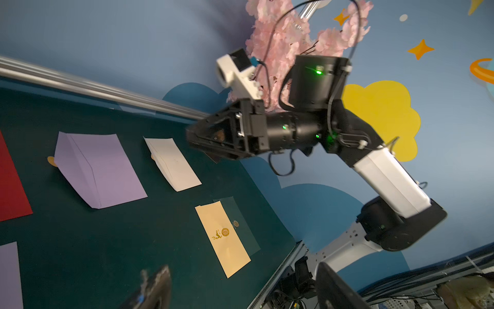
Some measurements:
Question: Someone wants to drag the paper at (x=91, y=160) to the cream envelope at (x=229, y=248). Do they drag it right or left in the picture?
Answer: Right

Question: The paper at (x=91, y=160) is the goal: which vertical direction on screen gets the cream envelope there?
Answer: Up

